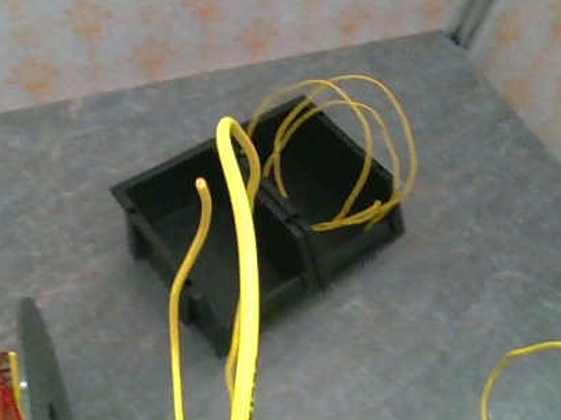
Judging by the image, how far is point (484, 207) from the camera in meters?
0.660

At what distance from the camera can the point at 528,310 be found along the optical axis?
582 mm

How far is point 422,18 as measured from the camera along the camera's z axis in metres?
0.846

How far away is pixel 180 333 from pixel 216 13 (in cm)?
39.6

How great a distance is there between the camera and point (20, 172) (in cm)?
58.5

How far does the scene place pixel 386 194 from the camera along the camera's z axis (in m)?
0.556

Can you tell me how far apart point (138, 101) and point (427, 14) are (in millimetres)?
452

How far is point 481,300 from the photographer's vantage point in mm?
580

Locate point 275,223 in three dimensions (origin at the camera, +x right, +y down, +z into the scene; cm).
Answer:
(-0.5, 1.3, 51.5)

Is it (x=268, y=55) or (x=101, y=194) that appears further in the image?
(x=268, y=55)

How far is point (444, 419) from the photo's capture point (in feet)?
1.622

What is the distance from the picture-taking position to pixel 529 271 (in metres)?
0.613

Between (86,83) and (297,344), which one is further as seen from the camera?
(86,83)

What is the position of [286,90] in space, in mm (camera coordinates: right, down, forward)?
(7, -153, 721)

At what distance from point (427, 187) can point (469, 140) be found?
109 millimetres

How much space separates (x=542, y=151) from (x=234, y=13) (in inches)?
16.91

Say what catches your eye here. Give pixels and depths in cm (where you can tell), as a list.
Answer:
- black two-compartment bin [279, 246]: 52.7 cm
- dark grey spool [44, 395]
- yellow cable [243, 270]

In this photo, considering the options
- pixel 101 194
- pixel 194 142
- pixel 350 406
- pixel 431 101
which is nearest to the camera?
pixel 350 406
